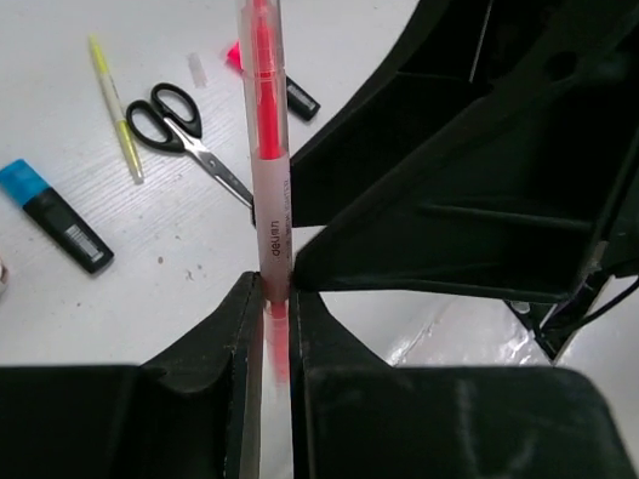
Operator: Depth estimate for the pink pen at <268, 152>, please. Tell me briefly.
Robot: Approximately 4.5 in.
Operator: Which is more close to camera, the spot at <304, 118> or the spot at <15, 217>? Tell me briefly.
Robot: Looks like the spot at <15, 217>.
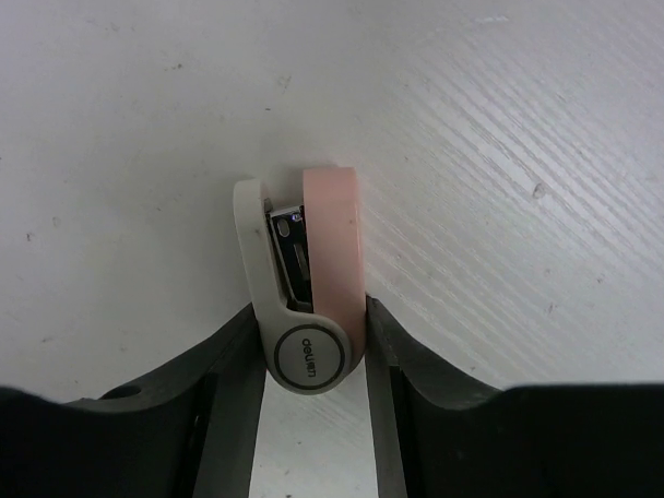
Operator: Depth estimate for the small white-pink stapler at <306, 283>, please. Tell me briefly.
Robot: Approximately 5.0 in.
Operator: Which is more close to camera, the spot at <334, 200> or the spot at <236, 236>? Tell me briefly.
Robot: Looks like the spot at <334, 200>.
